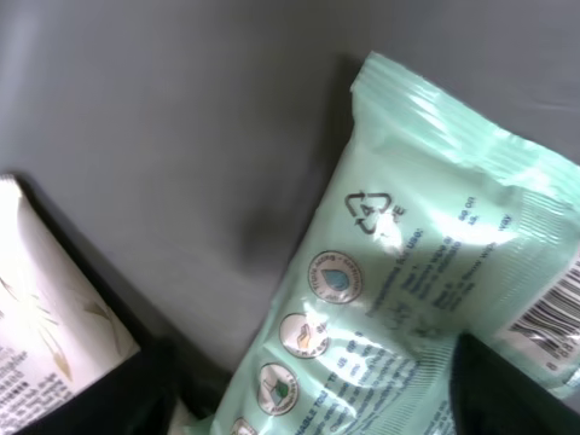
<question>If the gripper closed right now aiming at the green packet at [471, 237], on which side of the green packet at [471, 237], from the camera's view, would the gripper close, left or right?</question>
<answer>left</answer>
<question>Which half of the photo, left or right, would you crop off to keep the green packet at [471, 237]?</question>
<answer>left</answer>
